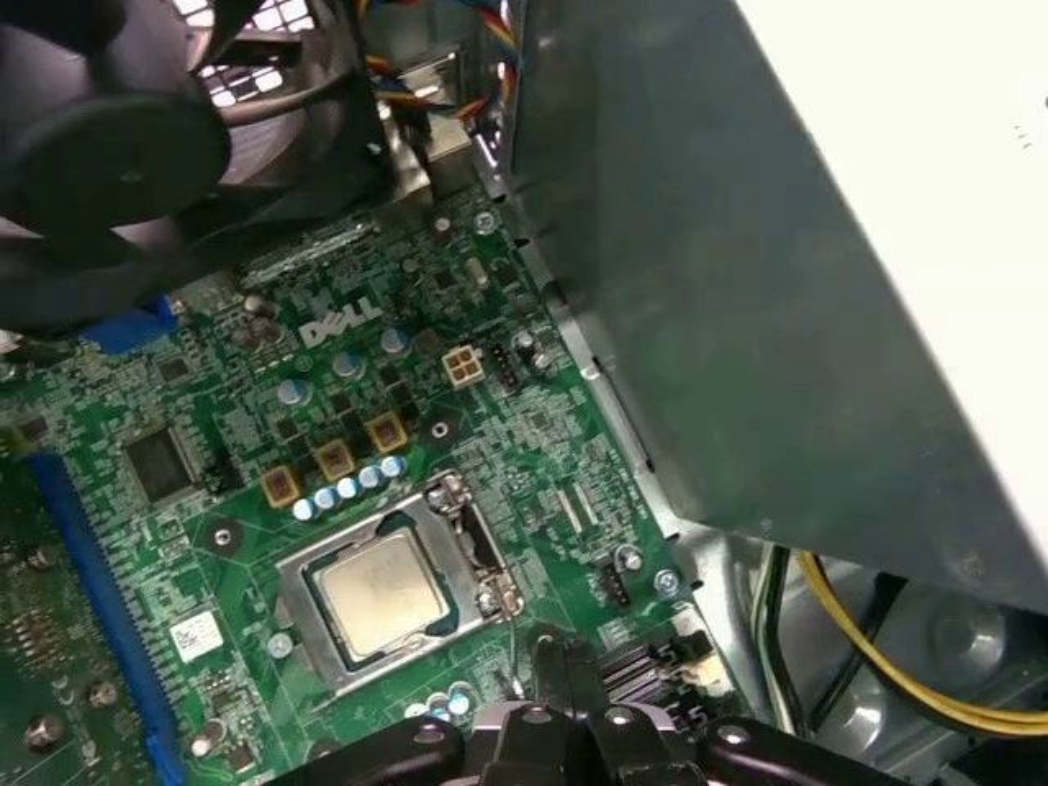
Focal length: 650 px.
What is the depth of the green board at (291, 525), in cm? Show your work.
True size ≈ 15.9 cm
Opposite edges: (128, 607), (583, 381)
Size in the image = √((583 − 128)² + (607 − 381)²) = 508 px
Distance from the camera = focal length × true size / size in the image = 650 × 15.9 / 508 = 20.3 cm
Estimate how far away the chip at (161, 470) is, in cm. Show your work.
True size ≈ 2.1 cm
Opposite edges: (144, 435), (175, 497)
Size in the image = √((175 − 144)² + (497 − 435)²) = 69 px
Distance from the camera = focal length × true size / size in the image = 650 × 2.1 / 69 = 19.8 cm
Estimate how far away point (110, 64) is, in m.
0.10
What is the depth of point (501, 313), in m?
0.21
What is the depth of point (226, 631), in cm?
19.9
